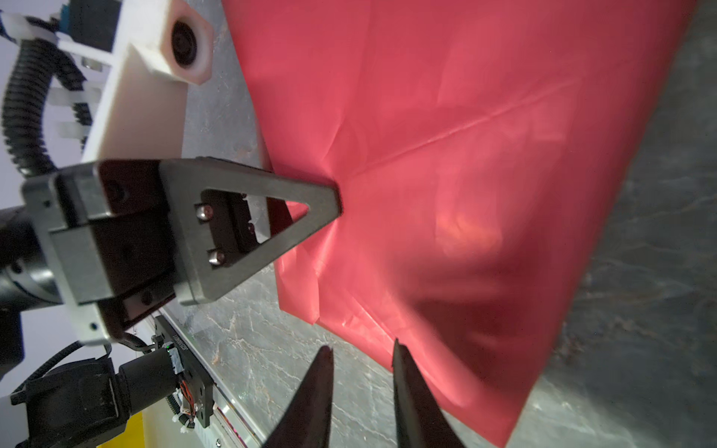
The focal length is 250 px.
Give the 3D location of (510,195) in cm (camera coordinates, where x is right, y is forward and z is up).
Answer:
(5.2, 8.7, 0.7)

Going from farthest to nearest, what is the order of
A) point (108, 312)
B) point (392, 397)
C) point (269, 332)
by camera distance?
point (269, 332)
point (392, 397)
point (108, 312)

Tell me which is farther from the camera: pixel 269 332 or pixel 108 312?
pixel 269 332

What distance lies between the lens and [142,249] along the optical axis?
0.329ft

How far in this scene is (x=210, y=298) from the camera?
0.379ft

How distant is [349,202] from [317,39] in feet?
0.240

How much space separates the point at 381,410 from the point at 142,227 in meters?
0.152

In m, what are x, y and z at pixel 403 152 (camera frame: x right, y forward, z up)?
(0.017, 0.103, 0.024)

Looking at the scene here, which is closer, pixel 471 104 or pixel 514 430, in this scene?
pixel 471 104

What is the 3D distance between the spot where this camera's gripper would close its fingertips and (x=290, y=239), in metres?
0.058

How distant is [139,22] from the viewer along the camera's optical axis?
9.8 centimetres

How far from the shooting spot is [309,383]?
2.81 inches

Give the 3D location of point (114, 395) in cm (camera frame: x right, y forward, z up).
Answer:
(-29.8, 30.2, -20.2)

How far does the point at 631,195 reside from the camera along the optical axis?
7.8cm

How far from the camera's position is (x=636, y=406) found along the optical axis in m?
0.083

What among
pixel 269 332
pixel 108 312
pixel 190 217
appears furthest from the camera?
pixel 269 332

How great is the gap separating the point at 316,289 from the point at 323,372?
88mm

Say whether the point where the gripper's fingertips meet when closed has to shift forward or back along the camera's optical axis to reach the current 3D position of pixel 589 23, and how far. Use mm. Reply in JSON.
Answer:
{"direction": "back", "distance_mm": 26}

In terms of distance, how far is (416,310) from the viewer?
0.394ft

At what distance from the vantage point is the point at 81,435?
0.267 m

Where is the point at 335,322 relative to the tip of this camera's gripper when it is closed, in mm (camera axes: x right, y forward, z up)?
(-15, 63, -12)

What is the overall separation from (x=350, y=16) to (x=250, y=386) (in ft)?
0.984

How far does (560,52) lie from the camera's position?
0.071m

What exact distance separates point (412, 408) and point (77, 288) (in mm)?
115

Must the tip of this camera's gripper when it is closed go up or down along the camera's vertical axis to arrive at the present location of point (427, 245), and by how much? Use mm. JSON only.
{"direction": "up", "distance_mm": 39}

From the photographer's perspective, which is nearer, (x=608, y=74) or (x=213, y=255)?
(x=608, y=74)

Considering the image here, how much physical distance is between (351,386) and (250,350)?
0.434 feet
